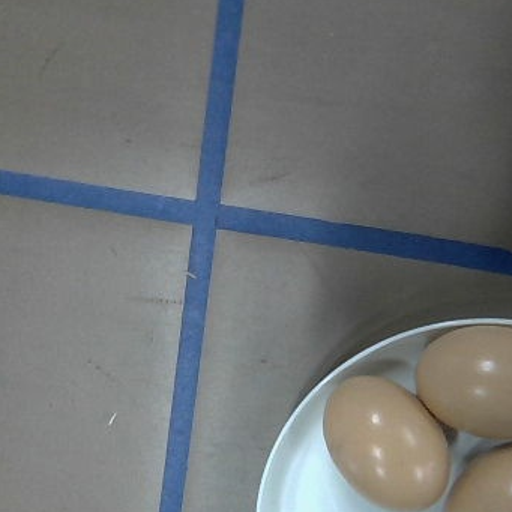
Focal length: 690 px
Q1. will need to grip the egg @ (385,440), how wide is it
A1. 0.040 m

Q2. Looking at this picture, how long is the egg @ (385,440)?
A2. 0.056 m

